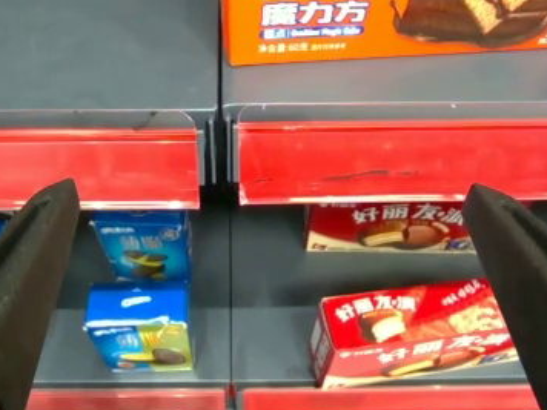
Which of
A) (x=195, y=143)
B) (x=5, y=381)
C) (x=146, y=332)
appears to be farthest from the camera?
(x=146, y=332)

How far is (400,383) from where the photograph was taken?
1.883 ft

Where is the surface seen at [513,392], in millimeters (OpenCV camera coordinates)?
(268, 210, 576)

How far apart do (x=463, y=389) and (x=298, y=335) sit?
0.628 ft

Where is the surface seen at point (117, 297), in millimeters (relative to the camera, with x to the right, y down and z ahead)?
(-156, 92, 489)

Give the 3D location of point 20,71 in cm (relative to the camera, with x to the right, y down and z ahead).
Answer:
(-12.9, -6.8, 24.7)

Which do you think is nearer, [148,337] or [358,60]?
[358,60]

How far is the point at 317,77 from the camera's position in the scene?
0.820 ft

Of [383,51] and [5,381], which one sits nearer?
[5,381]

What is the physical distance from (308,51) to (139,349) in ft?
1.259

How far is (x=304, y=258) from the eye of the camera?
65.4 centimetres

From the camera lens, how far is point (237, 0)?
0.736ft

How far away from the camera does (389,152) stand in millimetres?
243

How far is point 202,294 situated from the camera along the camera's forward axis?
2.039ft

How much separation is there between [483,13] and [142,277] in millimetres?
478

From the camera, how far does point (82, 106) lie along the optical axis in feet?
0.766

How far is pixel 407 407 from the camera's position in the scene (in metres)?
0.574

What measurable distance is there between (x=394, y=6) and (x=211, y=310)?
17.89 inches

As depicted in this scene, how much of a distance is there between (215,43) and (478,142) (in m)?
0.140

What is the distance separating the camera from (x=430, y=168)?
24.9 cm

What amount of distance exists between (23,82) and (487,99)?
225 mm

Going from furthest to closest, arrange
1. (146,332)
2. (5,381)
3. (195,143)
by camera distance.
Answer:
(146,332), (195,143), (5,381)

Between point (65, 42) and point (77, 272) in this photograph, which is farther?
point (77, 272)
